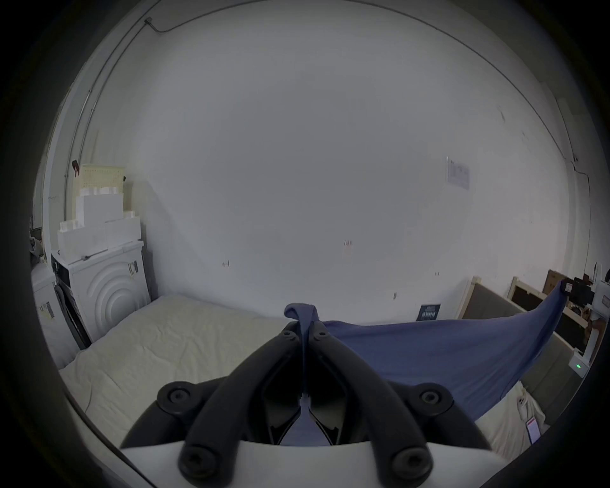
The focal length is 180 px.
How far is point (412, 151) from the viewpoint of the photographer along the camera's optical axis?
77.5cm

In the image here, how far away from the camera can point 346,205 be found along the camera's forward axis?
851 mm

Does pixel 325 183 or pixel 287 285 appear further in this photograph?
pixel 287 285

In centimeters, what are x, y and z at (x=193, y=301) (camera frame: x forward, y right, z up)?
(92.3, -68.2, -34.7)

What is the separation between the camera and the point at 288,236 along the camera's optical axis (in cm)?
89.3

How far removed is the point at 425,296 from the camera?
937 mm

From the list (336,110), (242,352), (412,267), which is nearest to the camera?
(242,352)

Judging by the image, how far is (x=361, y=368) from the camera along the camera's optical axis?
62 millimetres

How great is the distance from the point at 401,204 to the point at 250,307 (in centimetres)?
101.1

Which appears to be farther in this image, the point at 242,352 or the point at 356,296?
the point at 356,296

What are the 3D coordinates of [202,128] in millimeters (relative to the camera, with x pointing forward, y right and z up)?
(782, -591, 666)

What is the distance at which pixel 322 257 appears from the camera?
907 mm

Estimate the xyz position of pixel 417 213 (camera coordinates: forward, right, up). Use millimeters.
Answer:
(843, 605, 169)

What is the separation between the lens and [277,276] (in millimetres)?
937

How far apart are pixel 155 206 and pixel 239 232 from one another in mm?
657

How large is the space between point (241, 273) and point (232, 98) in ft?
3.284

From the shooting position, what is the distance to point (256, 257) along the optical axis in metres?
0.922

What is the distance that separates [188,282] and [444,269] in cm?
161.8

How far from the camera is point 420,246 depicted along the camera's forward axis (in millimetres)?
879

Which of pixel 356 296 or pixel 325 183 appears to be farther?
pixel 356 296

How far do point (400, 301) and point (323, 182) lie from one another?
804 mm

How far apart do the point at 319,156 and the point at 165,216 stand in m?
0.989

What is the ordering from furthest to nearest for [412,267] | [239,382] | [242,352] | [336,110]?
[412,267] → [336,110] → [242,352] → [239,382]
